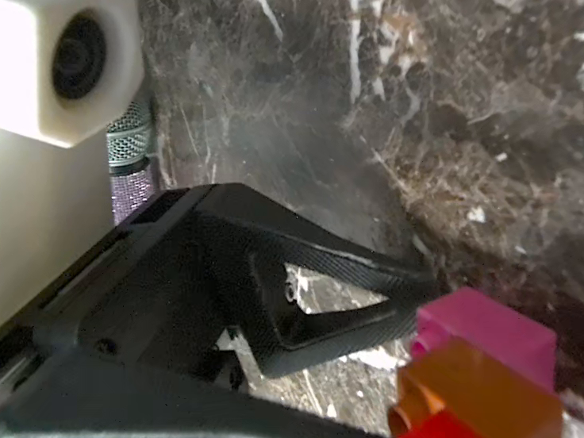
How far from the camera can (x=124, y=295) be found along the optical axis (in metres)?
0.155

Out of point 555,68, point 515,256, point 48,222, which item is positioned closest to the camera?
point 555,68

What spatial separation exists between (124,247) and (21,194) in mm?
38

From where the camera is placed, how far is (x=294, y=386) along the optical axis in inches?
11.43

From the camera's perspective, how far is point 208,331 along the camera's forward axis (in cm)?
19.1

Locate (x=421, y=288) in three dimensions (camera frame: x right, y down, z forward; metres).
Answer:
(0.040, 0.019, 0.157)

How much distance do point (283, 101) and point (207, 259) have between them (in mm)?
77

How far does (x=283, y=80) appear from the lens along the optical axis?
0.226 metres

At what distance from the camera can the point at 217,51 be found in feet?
0.938

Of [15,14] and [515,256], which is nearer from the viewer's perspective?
[15,14]

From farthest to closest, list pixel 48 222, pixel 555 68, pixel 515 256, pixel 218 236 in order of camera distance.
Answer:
1. pixel 218 236
2. pixel 48 222
3. pixel 515 256
4. pixel 555 68

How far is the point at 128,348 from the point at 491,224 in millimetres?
100

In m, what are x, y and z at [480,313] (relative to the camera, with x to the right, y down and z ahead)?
(0.048, 0.022, 0.131)

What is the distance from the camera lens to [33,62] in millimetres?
115

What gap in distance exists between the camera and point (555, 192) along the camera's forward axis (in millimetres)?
115

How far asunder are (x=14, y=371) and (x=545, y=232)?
0.130 meters

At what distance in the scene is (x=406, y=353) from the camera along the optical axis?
0.188m

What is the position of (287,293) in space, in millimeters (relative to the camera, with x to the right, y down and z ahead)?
(0, 24, 196)

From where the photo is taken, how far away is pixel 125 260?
0.164 metres

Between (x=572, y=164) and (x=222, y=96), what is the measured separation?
0.705ft

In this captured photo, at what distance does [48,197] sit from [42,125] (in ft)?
0.103

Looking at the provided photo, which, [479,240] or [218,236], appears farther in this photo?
[218,236]

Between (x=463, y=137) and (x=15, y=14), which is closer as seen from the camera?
(x=15, y=14)
